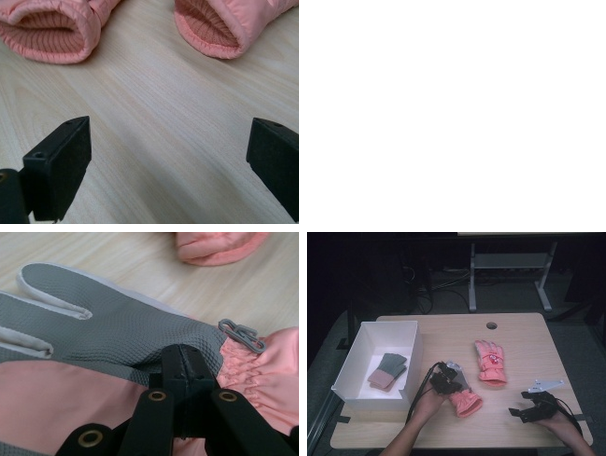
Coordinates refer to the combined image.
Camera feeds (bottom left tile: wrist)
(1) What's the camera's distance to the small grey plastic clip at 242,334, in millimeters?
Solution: 131mm
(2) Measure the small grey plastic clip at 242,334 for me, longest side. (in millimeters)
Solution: 32mm
